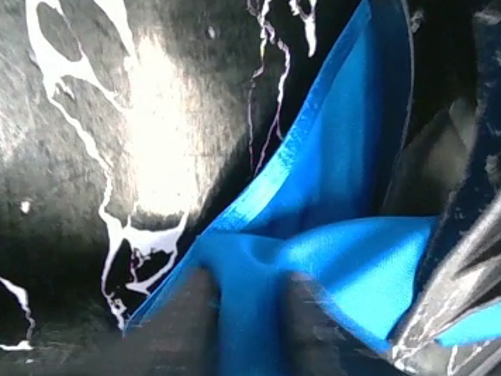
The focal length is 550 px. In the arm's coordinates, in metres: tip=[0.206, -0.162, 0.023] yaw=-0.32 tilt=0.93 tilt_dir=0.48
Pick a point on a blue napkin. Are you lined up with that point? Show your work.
Blue napkin: pixel (359, 273)
Going straight down, the gripper lands at: (211, 266)
Error right in the image ~ 0.028 m
Error up in the image ~ 0.000 m
Image right, in the arm's axes = (cos(yaw), sin(yaw)) = (cos(-0.32), sin(-0.32)) = (0.949, -0.315)
Image up, in the arm's axes = (-sin(yaw), cos(yaw)) = (0.315, 0.949)
Move = error right * image right + error up * image up = 0.028 * (0.949, -0.315) + 0.000 * (0.315, 0.949) = (0.027, -0.009) m
New position = tip + move = (0.206, -0.162) + (0.027, -0.009) = (0.233, -0.171) m
Length of the move = sqrt(0.027**2 + (-0.009)**2) = 0.028 m
Lined up (within 0.02 m)? 0.028 >= 0.02, so no
